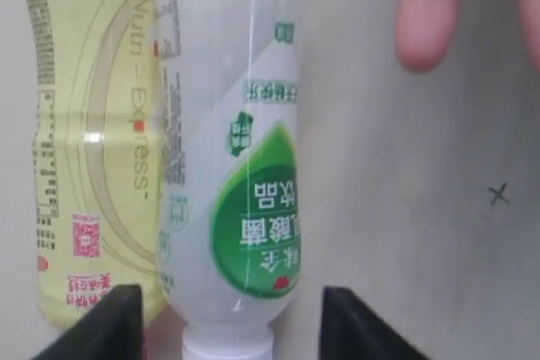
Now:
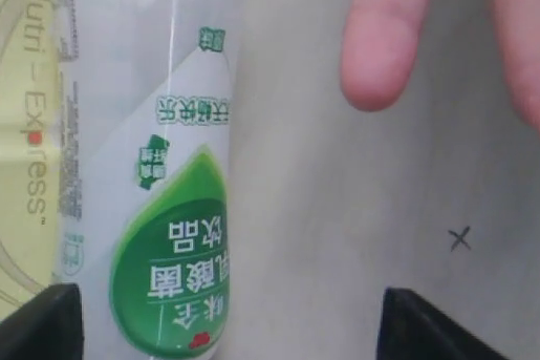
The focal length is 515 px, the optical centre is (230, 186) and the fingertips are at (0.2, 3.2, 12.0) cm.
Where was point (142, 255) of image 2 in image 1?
[234, 210]
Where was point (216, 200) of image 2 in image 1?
[289, 167]
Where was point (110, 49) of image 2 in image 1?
[206, 44]
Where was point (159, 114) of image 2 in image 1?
[245, 95]
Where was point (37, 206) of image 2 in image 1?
[141, 182]
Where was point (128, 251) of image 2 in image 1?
[223, 207]
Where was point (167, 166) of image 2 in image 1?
[252, 137]
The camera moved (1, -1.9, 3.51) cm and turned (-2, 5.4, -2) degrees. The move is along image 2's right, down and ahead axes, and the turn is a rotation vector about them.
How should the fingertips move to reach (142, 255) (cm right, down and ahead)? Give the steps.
In image 1: (234, 210)
Lens distortion: small
Corrected for the turn = (234, 210) rotated by (2, -5.4, 2) degrees = (185, 191)
Shift in y = 191 − 255 = -64 px
Pixels from centre = 191 − 186 = 5 px
Depth = (focal length × move down − pixels from centre × move ahead) ÷ shift = (515 × (-1.9) − 5 × 3.51) ÷ (-64) = (-978.5 − 17.55) ÷ (-64) = -996.05 ÷ (-64) = 15.6 cm
Right of the camera = (x − centre x) × depth ÷ focal length = (142 − 230) × 15.6 ÷ 515 = -2.7 cm
Down from the camera = (y − centre y) × depth ÷ focal length = (255 − 186) × 15.6 ÷ 515 = 2.1 cm
Offset = (right, down, depth) − fingertips = (-2.7, 2.1, 15.6) − (0.2, 3.2, 12.0) = (-2.9, -1.1, 3.6) cm
Would the fingertips close on that exact spot? no
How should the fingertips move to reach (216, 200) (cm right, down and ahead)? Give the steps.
In image 1: (289, 167)
Lens distortion: small
Corrected for the turn = (289, 167) rotated by (2, -5.4, 2) degrees = (241, 150)
Shift in y = 150 − 200 = -50 px
Pixels from centre = 150 − 186 = -36 px
Depth = (focal length × move down − pixels from centre × move ahead) ÷ shift = (515 × (-1.9) − (-36) × 3.51) ÷ (-50) = (-978.5 − (-126.36)) ÷ (-50) = -852.14 ÷ (-50) = 17.0 cm
Right of the camera = (x − centre x) × depth ÷ focal length = (216 − 230) × 17.0 ÷ 515 = -0.5 cm
Down from the camera = (y − centre y) × depth ÷ focal length = (200 − 186) × 17.0 ÷ 515 = 0.5 cm
Offset = (right, down, depth) − fingertips = (-0.5, 0.5, 17.0) − (0.2, 3.2, 12.0) = (-0.7, -2.7, 5.0) cm
Would the fingertips close on that exact spot? no
